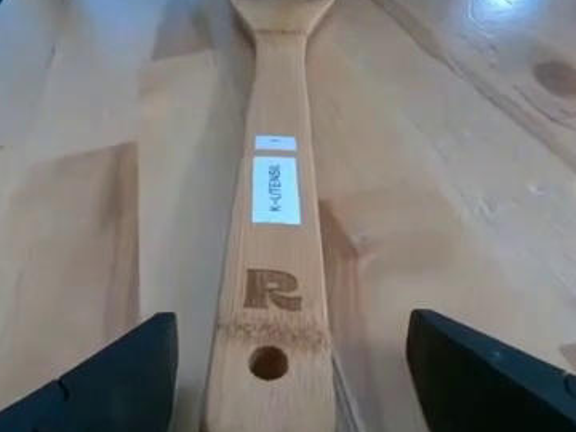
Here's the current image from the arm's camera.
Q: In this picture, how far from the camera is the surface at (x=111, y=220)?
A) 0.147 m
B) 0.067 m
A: A) 0.147 m
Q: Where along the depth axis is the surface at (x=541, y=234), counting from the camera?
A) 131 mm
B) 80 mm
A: A) 131 mm
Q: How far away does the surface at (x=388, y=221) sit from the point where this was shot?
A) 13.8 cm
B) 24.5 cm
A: A) 13.8 cm
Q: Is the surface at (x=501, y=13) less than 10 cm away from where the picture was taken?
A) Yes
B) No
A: B) No
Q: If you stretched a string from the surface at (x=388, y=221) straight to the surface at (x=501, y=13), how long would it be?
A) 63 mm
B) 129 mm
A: B) 129 mm
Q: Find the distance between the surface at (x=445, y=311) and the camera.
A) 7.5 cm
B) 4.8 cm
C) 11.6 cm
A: C) 11.6 cm
